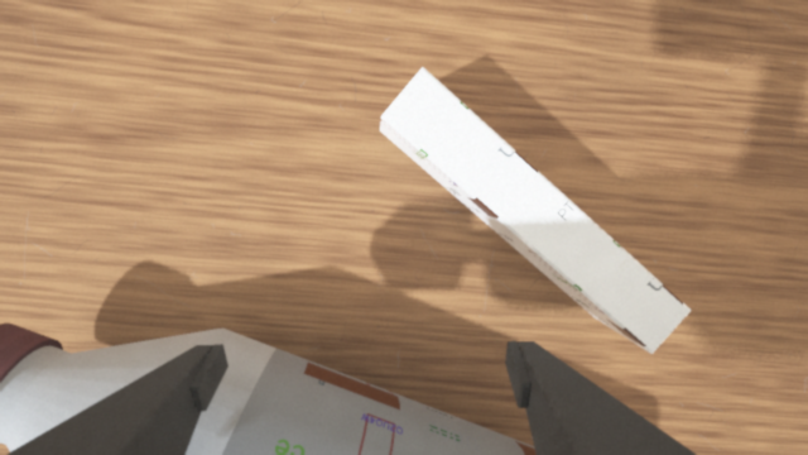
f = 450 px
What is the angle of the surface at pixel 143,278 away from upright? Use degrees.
about 90°
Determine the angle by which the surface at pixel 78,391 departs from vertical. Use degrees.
about 36°
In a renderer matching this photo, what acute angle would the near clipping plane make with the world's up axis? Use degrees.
about 83°
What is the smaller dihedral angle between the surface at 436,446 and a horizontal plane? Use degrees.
about 70°
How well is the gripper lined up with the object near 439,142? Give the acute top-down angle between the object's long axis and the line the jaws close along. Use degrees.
about 41°
